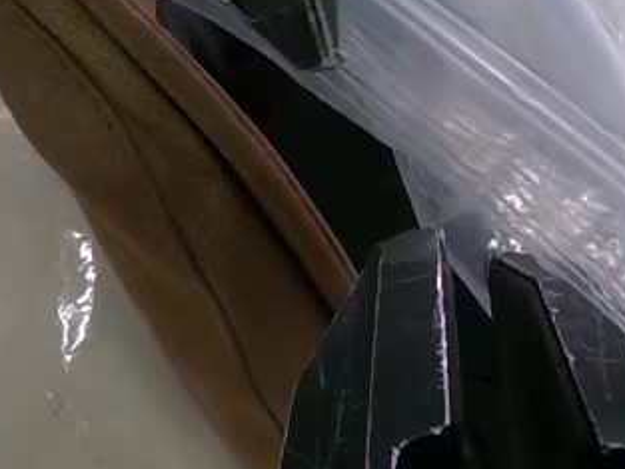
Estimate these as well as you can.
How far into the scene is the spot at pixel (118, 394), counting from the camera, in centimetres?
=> 16.1 cm
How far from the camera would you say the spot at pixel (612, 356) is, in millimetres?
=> 72 mm
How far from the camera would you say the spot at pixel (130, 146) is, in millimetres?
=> 147 mm
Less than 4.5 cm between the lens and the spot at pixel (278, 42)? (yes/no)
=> no
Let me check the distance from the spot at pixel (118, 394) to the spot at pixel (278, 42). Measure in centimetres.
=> 8.6 cm
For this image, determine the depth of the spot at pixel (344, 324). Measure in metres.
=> 0.081 m
